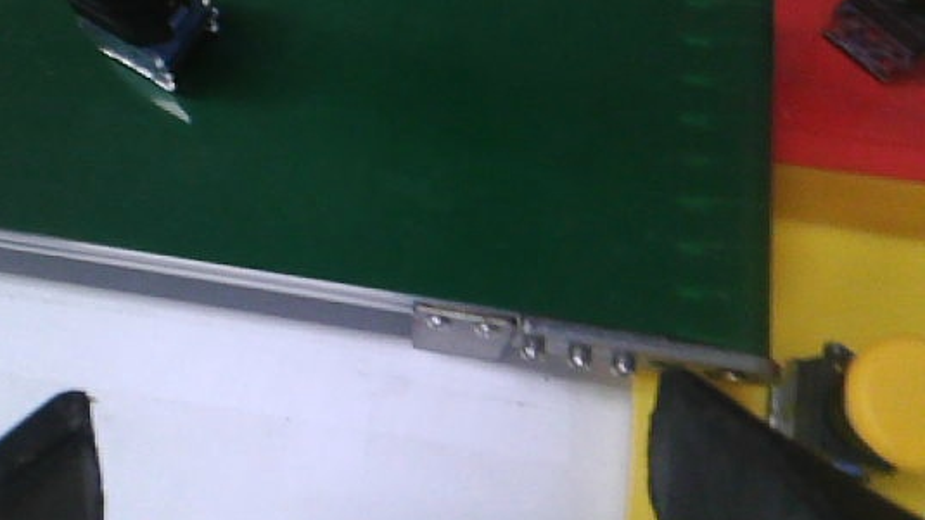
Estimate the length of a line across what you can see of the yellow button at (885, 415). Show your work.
Actual size: about 3.4 cm
Edge pixels: (885, 341), (885, 458)
Apparent size = 458 - 341 = 117 px
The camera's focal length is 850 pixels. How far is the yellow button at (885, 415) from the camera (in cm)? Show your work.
Depth = focal length * actual size / apparent size = 850 * 3.4 / 117 = 24.7 cm
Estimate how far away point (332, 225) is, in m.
0.281
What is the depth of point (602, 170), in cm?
28.3
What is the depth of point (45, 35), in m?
0.307
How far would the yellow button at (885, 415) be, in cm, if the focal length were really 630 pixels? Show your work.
Depth = focal length * actual size / apparent size = 630 * 3.4 / 117 = 18.3 cm
